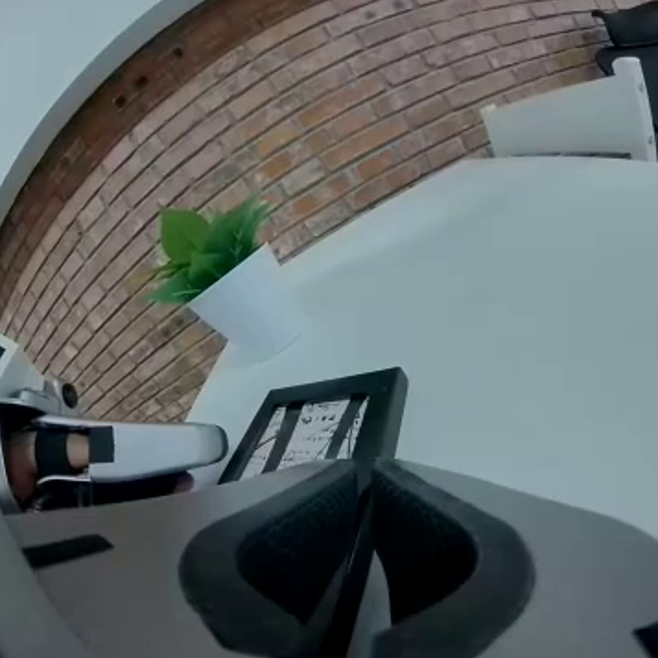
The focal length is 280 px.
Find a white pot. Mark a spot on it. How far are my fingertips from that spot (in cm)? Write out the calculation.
Where the fingertips would meet: at (346, 458), depth ~ 10.7 cm
White pot: at (247, 305), depth ~ 26.0 cm
Forward = object depth - fingertip depth = 26.0 - 10.7 = 15.3 cm
Right of the fingertips ~ -10.6 cm
Down from the fingertips ~ -7.5 cm
Straight-line distance = sqrt(forward**2 + right**2 + down**2) = sqrt(15.3**2 + (-10.6)**2 + (-7.5)**2) = 20.1 cm
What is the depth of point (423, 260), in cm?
29.2
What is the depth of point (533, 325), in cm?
14.8
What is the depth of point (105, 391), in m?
0.830
